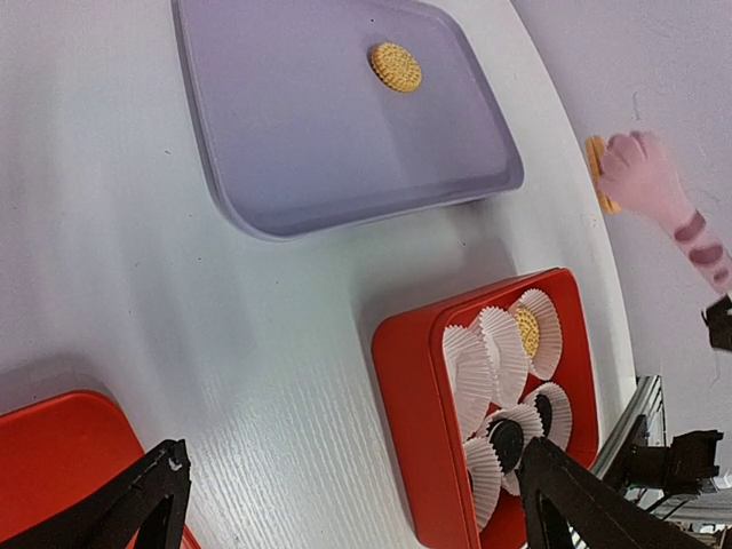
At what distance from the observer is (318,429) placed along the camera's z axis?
0.690 feet

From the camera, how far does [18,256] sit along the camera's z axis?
13.9 centimetres

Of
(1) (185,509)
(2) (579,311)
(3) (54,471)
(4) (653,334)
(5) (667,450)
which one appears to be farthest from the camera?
(4) (653,334)

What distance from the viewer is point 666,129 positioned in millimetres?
430

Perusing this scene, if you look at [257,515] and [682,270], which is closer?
[257,515]

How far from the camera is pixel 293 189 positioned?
0.229 meters

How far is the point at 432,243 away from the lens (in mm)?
288

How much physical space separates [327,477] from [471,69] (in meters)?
0.406

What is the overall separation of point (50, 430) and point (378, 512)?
0.648 feet

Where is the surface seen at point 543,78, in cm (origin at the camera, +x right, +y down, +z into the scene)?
(29.2, -29.3, 50.6)

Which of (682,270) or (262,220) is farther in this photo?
(682,270)

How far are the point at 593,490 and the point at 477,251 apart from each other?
0.267m

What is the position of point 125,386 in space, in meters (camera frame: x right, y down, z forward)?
(-0.111, 0.057, 0.159)

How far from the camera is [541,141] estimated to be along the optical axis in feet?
1.439

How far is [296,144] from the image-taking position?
237 mm

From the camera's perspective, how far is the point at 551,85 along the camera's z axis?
519 mm

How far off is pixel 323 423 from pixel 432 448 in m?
0.066

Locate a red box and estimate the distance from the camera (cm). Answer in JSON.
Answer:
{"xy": [413, 423], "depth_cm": 21.7}

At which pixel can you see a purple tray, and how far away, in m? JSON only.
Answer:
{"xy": [297, 170], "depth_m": 0.234}
